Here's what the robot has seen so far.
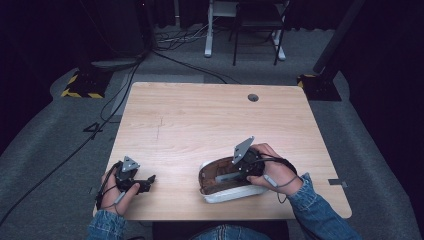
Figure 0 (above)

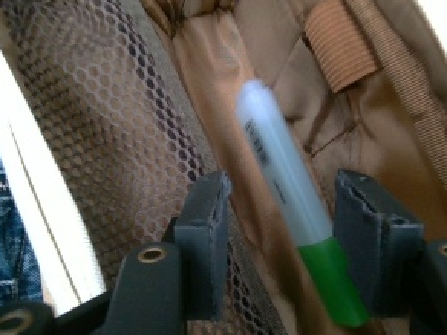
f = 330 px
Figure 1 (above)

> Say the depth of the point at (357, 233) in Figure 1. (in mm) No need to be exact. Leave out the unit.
78
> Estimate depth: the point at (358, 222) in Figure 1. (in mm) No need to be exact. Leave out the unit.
78
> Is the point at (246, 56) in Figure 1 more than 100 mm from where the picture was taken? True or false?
True
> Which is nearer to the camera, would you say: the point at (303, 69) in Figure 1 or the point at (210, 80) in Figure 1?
point at (303, 69) in Figure 1
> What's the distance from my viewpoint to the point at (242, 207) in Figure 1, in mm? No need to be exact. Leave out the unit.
168
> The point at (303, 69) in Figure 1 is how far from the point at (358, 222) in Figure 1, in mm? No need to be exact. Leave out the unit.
70
